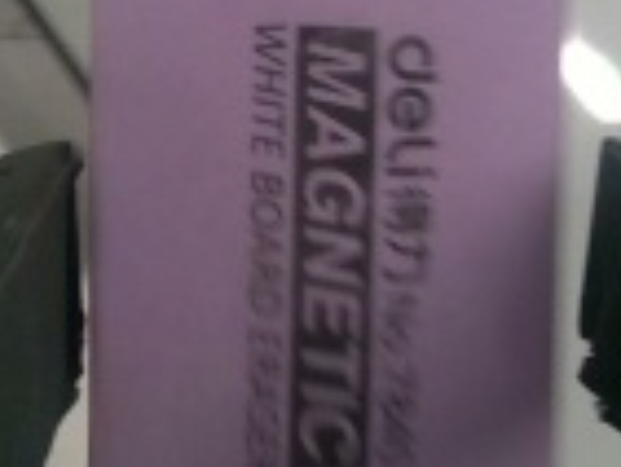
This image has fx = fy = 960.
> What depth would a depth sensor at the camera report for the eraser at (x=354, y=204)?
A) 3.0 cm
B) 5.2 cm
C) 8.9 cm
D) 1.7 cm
C) 8.9 cm
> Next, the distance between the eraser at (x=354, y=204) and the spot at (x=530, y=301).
1.9 cm
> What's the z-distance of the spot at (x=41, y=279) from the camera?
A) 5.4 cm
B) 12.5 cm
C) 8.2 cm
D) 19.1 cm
C) 8.2 cm
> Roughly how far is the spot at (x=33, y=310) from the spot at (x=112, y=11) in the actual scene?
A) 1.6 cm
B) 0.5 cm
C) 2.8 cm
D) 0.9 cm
C) 2.8 cm
